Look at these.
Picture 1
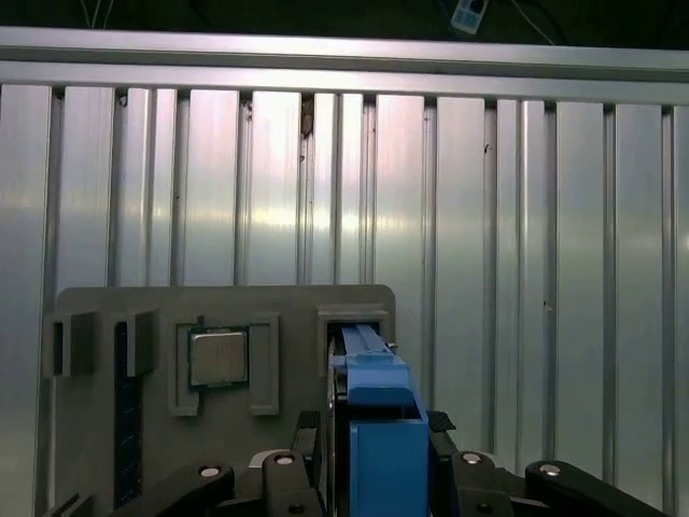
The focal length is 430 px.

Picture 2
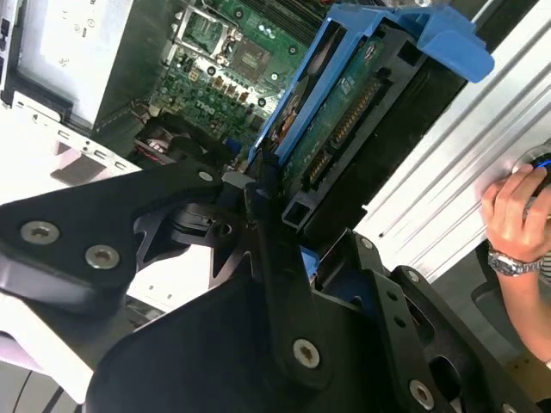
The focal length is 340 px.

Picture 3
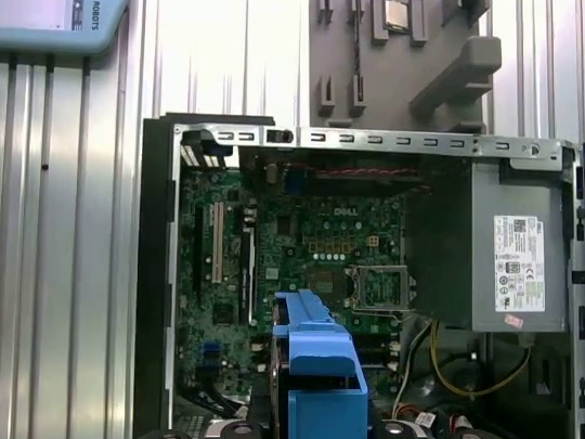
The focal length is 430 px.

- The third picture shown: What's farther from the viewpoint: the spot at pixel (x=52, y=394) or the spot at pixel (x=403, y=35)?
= spot at pixel (x=403, y=35)
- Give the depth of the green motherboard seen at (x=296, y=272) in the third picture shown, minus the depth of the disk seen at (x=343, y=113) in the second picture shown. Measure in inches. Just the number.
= 13.9
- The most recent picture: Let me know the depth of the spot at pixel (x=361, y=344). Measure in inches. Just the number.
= 18.3
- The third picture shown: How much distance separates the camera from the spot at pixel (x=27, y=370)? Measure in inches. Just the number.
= 17.6
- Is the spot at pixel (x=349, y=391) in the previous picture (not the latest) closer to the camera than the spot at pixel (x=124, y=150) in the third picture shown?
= yep
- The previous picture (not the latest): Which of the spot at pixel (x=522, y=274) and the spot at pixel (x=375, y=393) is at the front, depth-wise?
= spot at pixel (x=375, y=393)
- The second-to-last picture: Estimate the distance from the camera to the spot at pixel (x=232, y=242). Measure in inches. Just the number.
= 4.4
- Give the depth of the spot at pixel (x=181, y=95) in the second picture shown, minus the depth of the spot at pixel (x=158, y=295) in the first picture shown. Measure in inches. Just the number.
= 7.6
